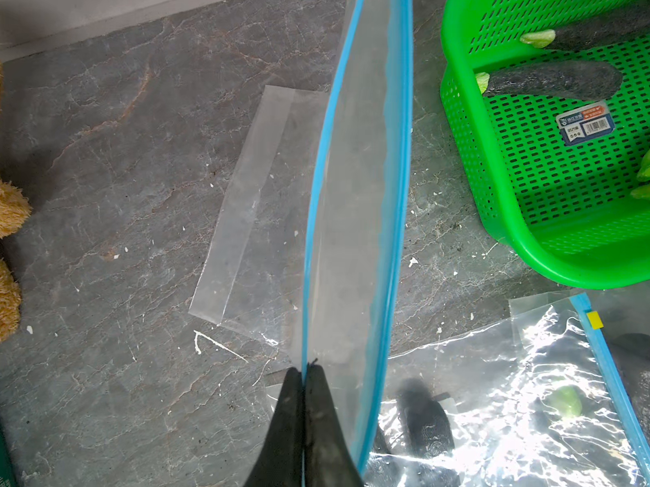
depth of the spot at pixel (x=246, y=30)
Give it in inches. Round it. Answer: 13 inches
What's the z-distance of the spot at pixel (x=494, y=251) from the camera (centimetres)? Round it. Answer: 31 centimetres
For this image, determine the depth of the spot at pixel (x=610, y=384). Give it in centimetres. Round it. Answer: 27 centimetres
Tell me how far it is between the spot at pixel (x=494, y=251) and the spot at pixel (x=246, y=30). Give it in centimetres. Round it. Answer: 38 centimetres
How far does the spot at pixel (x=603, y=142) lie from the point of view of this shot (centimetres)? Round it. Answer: 31 centimetres
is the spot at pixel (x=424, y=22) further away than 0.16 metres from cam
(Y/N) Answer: Y
